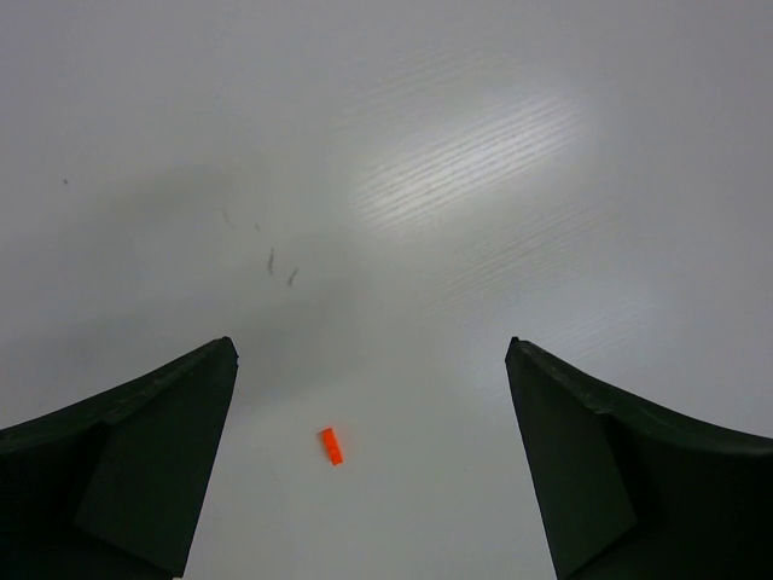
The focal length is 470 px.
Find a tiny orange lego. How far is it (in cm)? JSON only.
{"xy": [330, 446], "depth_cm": 33.2}
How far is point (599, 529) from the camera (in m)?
0.09
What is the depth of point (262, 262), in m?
0.30
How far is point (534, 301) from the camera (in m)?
0.34
